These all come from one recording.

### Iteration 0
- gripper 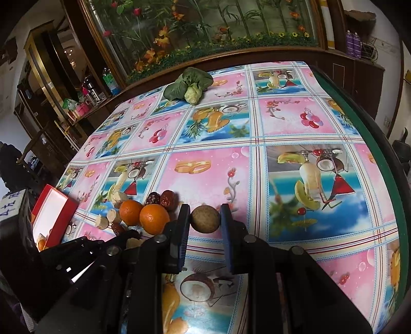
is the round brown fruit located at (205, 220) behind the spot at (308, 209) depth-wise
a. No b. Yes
a
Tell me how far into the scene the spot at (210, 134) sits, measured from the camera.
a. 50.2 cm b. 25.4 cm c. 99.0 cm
b
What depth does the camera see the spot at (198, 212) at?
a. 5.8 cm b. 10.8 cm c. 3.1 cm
b

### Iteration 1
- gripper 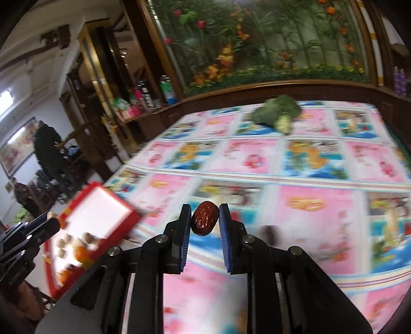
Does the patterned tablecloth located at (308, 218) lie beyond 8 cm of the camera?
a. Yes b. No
a
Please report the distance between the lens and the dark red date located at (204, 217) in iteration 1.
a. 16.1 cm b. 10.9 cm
b
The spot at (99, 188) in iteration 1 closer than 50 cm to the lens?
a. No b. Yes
b
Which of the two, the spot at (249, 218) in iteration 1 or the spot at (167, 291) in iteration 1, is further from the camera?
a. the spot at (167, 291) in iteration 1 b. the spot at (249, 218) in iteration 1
b
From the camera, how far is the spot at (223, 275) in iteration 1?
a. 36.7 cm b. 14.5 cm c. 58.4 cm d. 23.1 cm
b
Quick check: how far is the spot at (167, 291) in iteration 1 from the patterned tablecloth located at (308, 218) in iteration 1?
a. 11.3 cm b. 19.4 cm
b
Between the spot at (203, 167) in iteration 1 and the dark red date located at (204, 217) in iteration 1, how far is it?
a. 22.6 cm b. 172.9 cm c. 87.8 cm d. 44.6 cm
a
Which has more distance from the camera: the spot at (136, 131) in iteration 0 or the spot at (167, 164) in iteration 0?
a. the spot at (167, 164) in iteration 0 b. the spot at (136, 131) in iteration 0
b
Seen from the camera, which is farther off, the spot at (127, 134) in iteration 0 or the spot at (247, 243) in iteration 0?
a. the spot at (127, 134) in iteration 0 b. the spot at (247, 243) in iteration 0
a
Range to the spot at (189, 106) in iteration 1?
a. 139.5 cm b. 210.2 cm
a
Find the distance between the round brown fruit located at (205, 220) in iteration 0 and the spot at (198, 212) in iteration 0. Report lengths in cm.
0.8 cm
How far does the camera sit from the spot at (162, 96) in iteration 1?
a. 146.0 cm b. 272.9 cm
a
